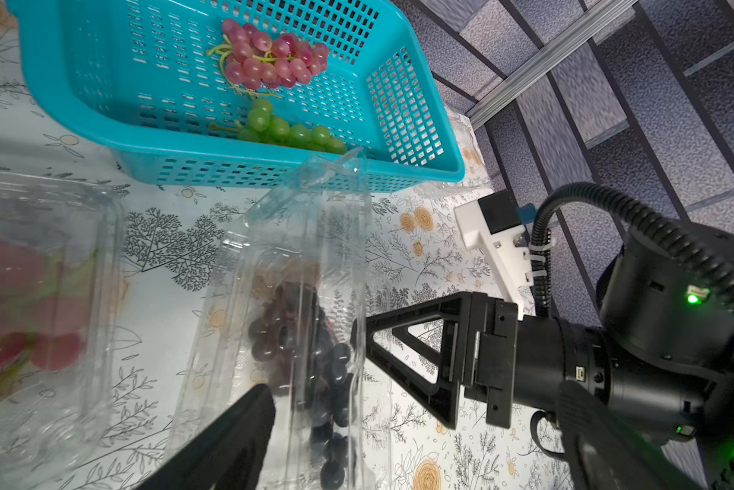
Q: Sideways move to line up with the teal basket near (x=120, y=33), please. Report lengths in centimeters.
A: 25.0 cm to the left
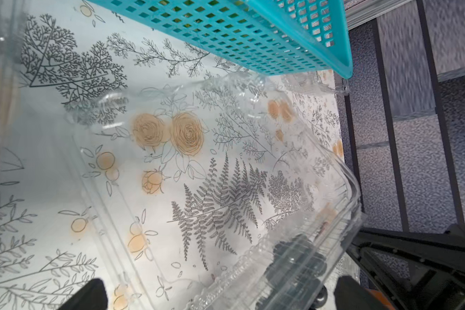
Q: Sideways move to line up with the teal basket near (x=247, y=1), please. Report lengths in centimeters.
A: 1.7 cm to the right
